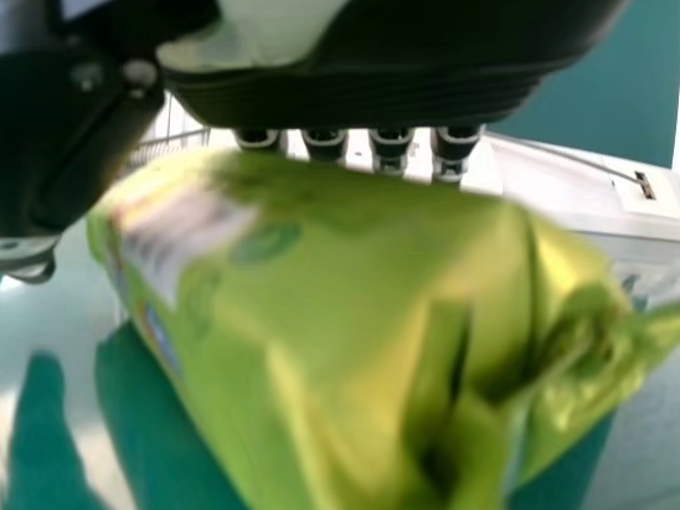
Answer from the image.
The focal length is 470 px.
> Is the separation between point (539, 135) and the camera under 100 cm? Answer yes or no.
yes
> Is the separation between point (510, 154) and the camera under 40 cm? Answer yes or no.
no
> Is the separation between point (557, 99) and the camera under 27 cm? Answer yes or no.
no
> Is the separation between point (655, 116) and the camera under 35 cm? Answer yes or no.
no
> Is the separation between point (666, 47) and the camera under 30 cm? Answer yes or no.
no
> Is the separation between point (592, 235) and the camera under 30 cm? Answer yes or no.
no
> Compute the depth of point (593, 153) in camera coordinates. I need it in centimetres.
57.2 cm
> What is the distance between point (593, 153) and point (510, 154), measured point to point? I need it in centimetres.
17.3 cm
